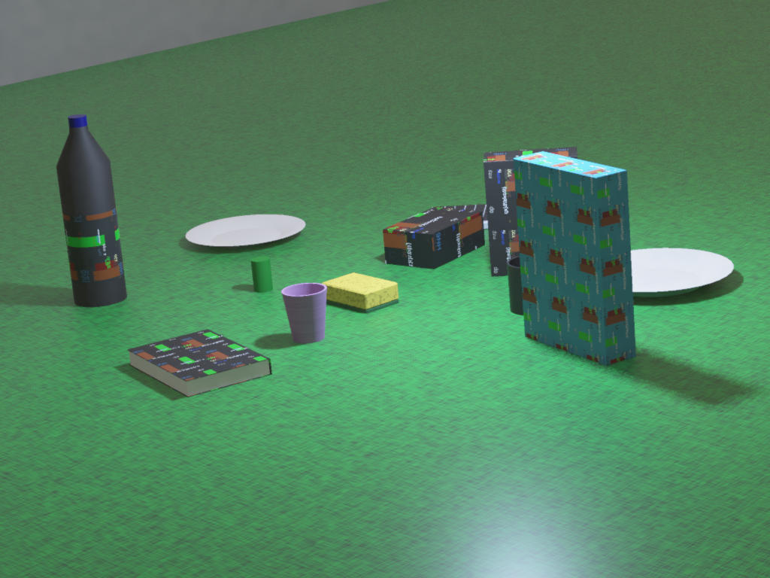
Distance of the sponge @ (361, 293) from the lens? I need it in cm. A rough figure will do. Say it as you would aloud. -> three hundred centimetres
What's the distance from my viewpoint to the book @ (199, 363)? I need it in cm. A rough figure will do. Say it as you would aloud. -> two hundred seventy-five centimetres
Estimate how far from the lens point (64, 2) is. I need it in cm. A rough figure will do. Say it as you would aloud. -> five hundred forty-nine centimetres
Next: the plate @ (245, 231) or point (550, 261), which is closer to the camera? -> point (550, 261)
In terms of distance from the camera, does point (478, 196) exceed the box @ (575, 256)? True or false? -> true
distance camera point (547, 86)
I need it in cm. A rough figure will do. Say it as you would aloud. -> four hundred sixty-nine centimetres
